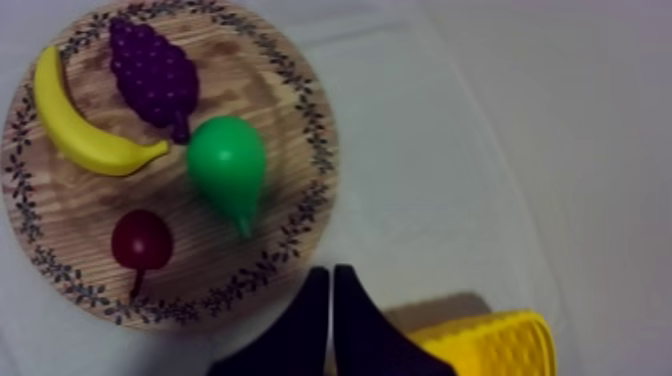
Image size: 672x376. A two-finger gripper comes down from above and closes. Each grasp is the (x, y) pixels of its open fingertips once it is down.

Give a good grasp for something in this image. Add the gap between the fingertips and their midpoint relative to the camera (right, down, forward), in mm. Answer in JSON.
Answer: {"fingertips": [[126, 281], [160, 203]], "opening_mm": 67, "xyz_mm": [-155, 40, 265]}

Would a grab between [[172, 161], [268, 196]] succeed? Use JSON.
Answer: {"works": true}

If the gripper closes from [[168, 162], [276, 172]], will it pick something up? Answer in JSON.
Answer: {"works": true}

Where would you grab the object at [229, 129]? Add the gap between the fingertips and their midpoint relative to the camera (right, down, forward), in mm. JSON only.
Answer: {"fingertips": [[170, 166], [271, 188]], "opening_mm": 81, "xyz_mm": [-96, -9, 287]}

